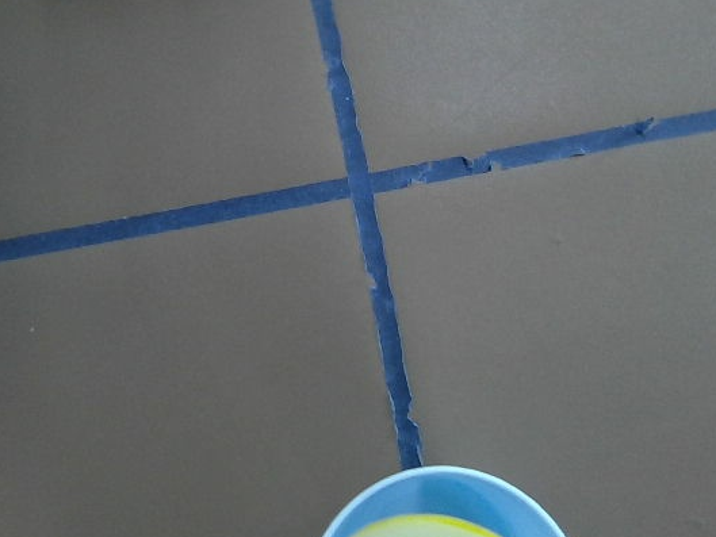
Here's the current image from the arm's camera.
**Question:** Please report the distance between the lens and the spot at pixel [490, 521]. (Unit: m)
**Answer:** 0.195m.

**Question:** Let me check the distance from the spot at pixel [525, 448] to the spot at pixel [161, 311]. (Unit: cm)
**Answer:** 16.4cm.

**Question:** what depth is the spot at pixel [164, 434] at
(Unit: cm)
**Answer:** 26.1cm.

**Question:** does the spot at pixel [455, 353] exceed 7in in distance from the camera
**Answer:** Yes.

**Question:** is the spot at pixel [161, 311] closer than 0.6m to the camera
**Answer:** Yes.

